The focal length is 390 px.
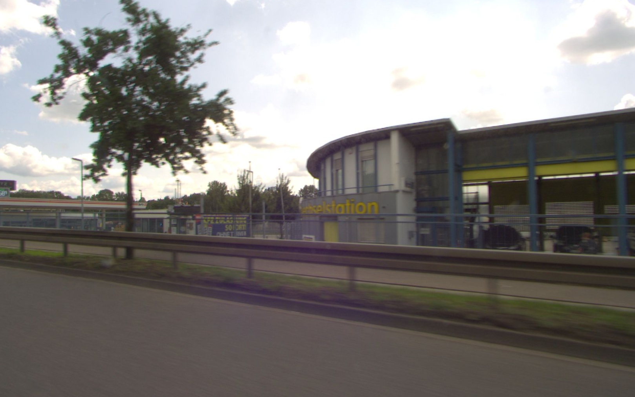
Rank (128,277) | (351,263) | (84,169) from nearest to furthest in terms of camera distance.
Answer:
(351,263) < (128,277) < (84,169)

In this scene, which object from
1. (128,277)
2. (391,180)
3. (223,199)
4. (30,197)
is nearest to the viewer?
(128,277)

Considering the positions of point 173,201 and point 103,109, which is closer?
point 103,109

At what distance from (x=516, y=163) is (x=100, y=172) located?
17134 millimetres

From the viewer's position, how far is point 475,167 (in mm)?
19037

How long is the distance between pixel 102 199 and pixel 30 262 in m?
50.1

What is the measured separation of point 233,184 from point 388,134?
19770 mm

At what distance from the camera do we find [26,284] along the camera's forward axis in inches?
281

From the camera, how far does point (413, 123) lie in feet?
59.6

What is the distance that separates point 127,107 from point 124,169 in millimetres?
2921

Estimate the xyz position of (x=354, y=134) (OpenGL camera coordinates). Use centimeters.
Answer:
(190, 320, -2013)

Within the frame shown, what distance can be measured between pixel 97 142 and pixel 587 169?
18678 mm

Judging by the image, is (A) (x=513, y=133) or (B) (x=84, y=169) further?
(A) (x=513, y=133)

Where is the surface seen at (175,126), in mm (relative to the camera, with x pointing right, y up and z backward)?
(-3249, 1577, -8690)

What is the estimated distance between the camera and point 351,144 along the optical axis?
835 inches

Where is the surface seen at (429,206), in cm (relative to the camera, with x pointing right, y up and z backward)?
(575, -43, -2018)

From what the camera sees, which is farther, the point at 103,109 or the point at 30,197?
the point at 30,197

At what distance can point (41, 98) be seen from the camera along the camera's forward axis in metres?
8.50

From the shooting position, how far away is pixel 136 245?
795 centimetres

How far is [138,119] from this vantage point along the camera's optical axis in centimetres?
920

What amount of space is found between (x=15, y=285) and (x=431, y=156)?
18.6 m

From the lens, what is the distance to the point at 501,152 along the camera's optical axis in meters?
18.6

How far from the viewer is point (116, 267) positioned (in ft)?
25.5
